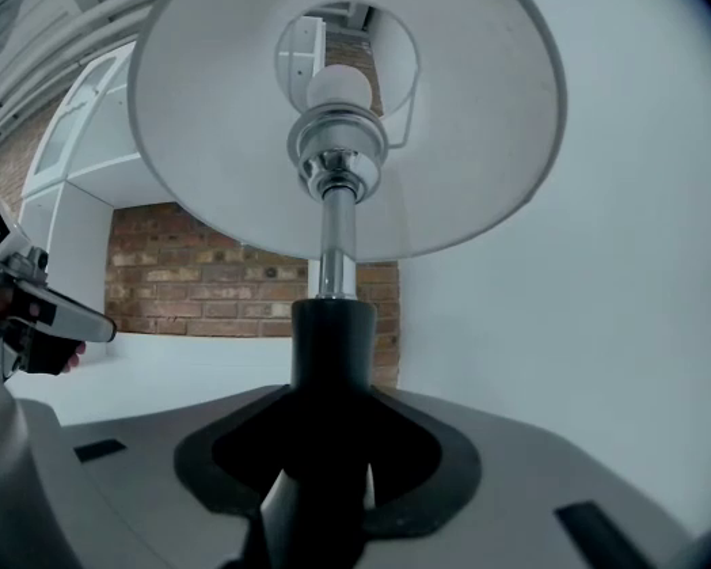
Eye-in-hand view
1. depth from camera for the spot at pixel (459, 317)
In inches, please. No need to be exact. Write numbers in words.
Seventeen inches.
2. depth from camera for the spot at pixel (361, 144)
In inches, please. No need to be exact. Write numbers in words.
Four inches.
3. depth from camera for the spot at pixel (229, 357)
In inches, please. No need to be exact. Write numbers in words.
Nineteen inches.
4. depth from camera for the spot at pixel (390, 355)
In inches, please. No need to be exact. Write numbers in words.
Twenty-seven inches.
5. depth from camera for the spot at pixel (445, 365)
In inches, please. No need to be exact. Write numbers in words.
Eighteen inches.
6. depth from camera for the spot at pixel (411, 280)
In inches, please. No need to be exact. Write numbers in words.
Twenty-five inches.
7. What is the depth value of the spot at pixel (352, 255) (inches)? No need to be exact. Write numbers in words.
Four inches.
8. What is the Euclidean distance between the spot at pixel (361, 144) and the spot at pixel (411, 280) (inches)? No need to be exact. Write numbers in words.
Twenty-two inches.
